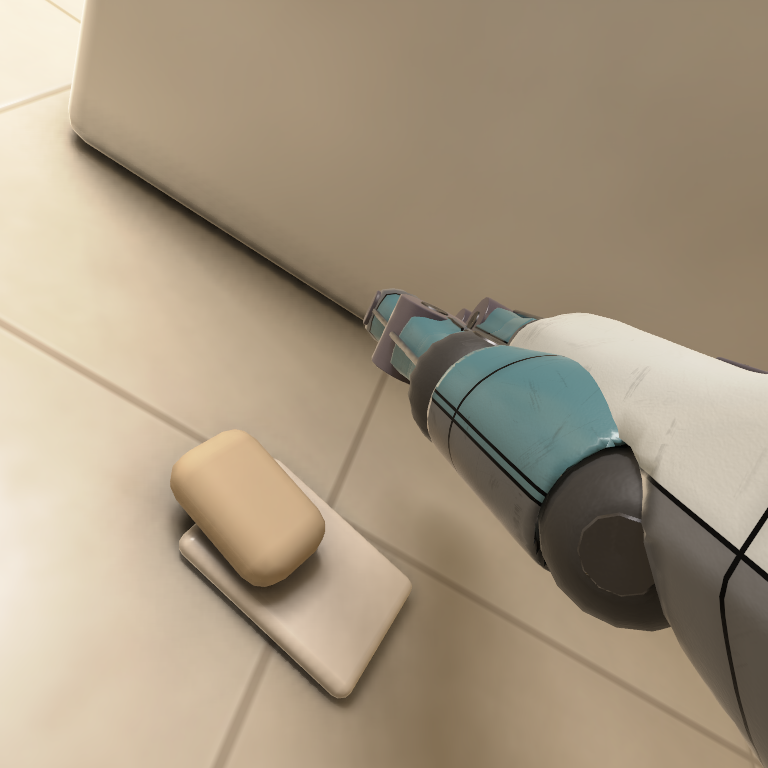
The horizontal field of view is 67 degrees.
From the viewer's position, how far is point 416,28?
29.4 cm

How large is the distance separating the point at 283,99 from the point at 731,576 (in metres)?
0.336

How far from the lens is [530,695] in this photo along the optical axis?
303 mm

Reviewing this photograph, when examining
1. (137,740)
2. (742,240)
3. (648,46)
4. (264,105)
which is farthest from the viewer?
(264,105)

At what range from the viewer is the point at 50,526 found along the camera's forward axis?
239mm

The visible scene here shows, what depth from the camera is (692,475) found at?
80 millimetres

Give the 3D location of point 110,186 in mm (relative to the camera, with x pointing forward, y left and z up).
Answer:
(381, 179, 129)

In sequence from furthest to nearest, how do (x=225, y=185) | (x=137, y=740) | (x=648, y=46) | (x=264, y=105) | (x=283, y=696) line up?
(x=225, y=185) → (x=264, y=105) → (x=648, y=46) → (x=283, y=696) → (x=137, y=740)

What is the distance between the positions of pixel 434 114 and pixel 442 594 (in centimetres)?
25.9

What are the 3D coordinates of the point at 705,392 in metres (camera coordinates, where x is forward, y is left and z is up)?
(0.088, -0.048, -0.001)

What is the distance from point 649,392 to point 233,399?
262mm

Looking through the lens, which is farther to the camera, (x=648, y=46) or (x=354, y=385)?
(x=354, y=385)

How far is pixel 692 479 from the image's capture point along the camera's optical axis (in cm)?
8.0

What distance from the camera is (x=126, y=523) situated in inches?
10.03

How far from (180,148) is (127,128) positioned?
3.6 cm

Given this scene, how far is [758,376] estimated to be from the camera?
0.085 m

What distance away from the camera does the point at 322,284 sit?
0.403 meters

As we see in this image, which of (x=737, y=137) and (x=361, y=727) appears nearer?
(x=361, y=727)

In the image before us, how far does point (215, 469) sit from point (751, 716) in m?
0.211

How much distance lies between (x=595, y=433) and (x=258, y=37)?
31.0cm

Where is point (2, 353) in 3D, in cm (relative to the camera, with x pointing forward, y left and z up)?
(27.4, 17.9, 1.4)

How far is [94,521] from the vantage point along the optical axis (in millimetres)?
249

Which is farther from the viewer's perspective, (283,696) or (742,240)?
(742,240)
